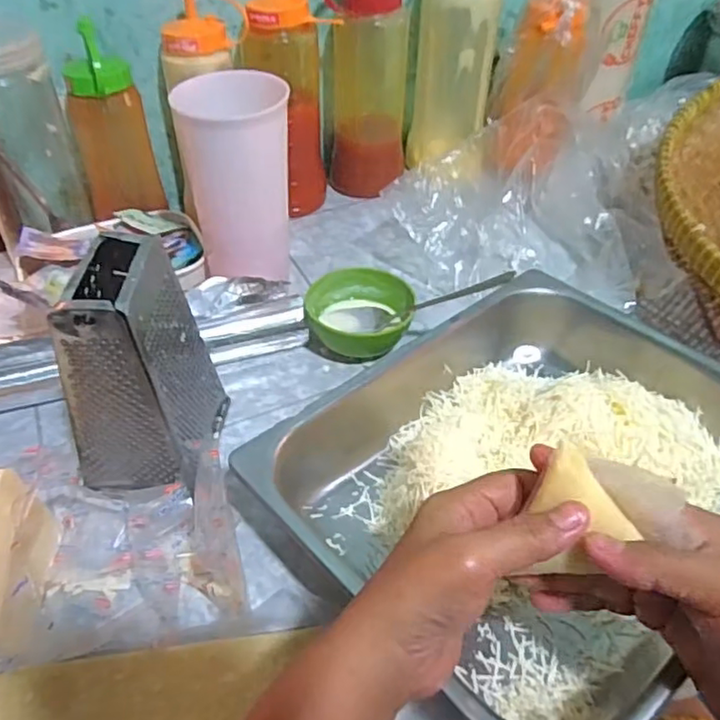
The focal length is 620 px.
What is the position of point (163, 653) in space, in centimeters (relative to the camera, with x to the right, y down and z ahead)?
(-11.6, 17.4, 34.0)

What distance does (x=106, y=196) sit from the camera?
63.0 centimetres

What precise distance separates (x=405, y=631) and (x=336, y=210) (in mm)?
554

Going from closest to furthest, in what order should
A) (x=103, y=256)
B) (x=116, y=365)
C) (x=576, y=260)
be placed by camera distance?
(x=116, y=365) → (x=103, y=256) → (x=576, y=260)

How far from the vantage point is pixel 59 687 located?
31.9 cm

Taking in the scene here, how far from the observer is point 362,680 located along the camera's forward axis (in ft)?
0.824

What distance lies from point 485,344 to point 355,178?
30.0 centimetres

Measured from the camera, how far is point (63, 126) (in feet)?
1.896

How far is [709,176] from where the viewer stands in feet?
2.222

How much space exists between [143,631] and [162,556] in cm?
4.8

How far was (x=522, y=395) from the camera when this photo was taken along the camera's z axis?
0.483m

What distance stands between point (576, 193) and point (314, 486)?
440mm

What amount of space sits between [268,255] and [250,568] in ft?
0.891

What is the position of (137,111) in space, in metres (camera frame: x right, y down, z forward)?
(-0.215, -0.233, 0.590)

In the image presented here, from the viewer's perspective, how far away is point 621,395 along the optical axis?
462 millimetres

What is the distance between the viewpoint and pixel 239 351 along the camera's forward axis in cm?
53.3

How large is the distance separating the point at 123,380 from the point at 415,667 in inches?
9.07

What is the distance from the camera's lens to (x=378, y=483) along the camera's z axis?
1.470 ft

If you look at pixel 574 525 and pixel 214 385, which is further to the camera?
pixel 214 385

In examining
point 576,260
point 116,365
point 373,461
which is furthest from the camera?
point 576,260

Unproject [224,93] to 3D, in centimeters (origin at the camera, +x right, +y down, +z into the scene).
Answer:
(-10.3, -19.4, 46.7)

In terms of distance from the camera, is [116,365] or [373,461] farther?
[373,461]

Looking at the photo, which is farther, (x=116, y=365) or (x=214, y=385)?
(x=214, y=385)
